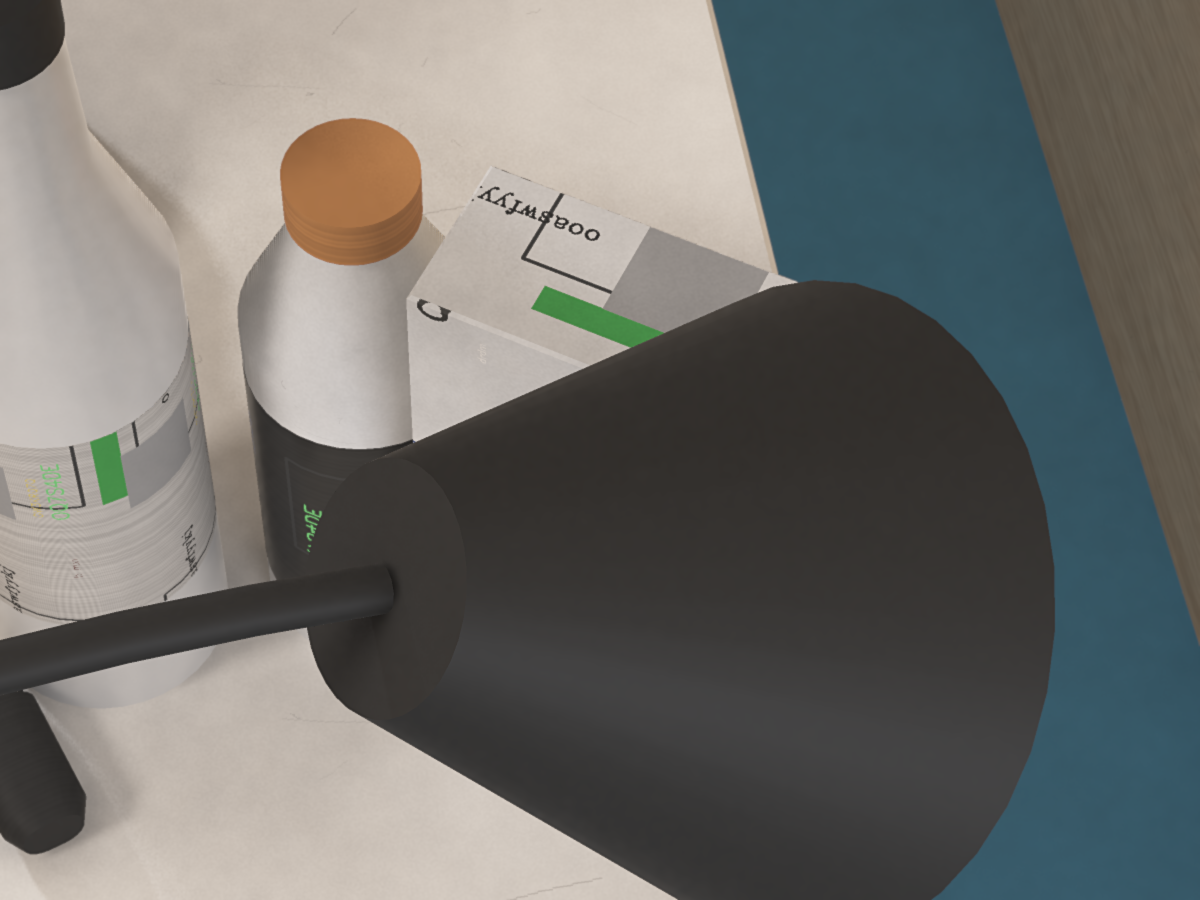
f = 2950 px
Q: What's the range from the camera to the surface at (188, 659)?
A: 0.731 m
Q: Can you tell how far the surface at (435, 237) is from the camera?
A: 0.650 m
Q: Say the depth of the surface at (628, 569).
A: 0.443 m
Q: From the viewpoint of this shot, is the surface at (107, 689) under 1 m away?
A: Yes
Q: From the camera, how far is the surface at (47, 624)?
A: 0.700 m
